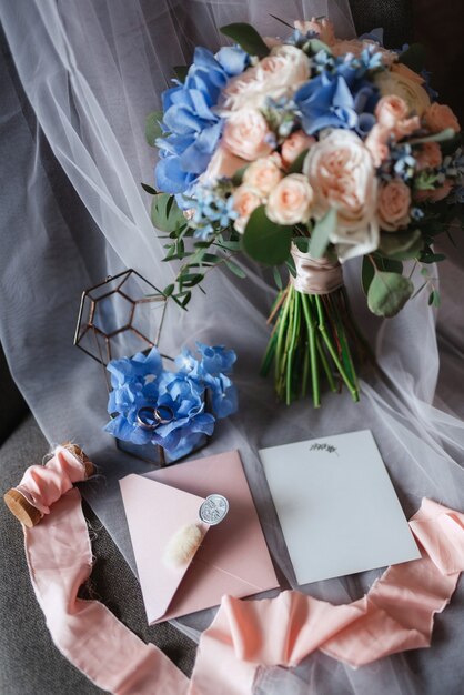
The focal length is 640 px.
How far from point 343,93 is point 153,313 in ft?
1.70

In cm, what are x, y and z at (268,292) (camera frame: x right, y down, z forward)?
(6, -10, 113)

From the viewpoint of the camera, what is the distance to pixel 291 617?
0.80 meters

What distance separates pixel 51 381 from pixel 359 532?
0.55 m

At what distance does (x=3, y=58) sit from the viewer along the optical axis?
889 mm

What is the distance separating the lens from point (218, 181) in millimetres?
696

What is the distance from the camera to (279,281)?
0.91 meters

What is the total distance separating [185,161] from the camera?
722 millimetres

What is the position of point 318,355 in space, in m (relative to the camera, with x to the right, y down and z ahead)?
(0.14, 0.01, 1.04)

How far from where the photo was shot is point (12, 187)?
96cm

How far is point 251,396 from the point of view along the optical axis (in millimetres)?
1097

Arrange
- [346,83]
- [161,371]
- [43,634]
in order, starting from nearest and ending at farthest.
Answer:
[346,83]
[43,634]
[161,371]

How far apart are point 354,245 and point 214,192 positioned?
0.16 metres

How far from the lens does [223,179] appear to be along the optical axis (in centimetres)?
70

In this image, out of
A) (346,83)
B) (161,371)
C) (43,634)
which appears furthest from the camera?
(161,371)

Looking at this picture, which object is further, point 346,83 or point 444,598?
point 444,598

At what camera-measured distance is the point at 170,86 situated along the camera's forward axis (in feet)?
3.01

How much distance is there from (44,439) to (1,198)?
1.27 ft

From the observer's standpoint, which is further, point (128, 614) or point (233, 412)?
point (233, 412)

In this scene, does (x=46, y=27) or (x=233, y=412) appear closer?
(x=46, y=27)

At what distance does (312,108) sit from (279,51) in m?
0.10

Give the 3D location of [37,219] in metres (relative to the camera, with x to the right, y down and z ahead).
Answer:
(-0.30, -0.20, 0.99)

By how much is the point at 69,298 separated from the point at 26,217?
160mm
